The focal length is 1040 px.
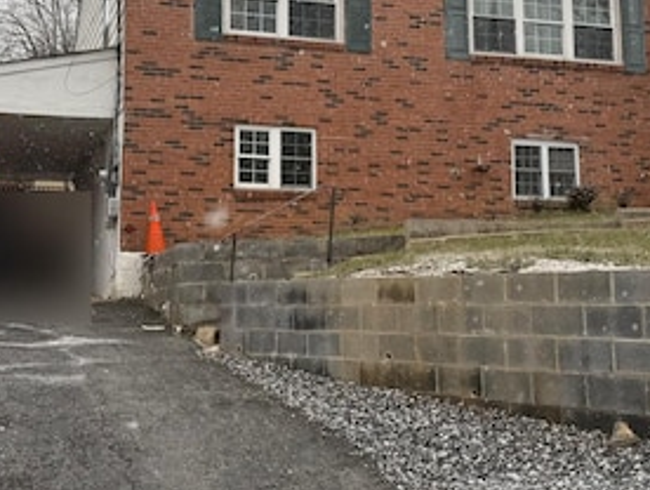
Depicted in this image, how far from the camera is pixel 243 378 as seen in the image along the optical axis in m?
8.69

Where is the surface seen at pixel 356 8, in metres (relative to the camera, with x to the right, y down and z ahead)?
(0.48, -3.59, 15.46)

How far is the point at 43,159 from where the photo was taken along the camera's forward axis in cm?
1905

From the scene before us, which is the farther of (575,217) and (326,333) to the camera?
(575,217)

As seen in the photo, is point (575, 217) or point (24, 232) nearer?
point (24, 232)

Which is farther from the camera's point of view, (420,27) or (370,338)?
(420,27)

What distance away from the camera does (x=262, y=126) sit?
49.1ft

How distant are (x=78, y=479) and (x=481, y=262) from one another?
12.1 feet

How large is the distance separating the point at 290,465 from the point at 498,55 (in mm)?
11274

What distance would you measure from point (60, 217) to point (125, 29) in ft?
14.7

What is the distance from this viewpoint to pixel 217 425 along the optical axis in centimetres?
702

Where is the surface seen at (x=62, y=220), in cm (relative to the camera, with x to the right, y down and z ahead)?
(-272, -27, 1087)

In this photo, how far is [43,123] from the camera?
1529cm

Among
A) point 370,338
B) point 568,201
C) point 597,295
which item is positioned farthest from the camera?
point 568,201

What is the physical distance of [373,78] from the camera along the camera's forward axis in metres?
15.5

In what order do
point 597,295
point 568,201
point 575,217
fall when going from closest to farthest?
point 597,295 → point 575,217 → point 568,201

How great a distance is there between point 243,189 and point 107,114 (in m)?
2.19

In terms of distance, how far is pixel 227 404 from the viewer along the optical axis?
301 inches

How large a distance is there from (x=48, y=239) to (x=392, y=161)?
6278 mm

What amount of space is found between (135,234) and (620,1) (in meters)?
8.92

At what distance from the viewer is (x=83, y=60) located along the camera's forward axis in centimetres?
1458

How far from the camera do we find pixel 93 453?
6240mm

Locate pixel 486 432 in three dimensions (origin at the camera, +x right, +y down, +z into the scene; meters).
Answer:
(1.04, 1.19, 6.77)
